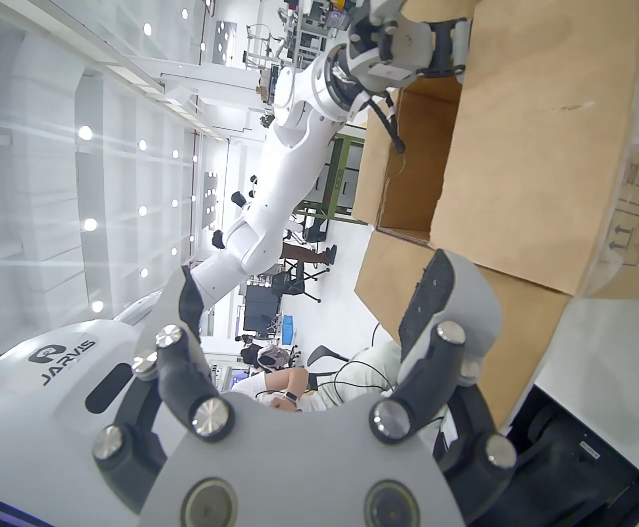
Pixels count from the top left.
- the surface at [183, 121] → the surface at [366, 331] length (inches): 258.5
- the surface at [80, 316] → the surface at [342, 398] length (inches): 215.3
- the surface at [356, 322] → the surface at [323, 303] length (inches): 43.8
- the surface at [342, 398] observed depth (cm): 91.3
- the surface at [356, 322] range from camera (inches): 87.0
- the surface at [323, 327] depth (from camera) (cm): 308.0
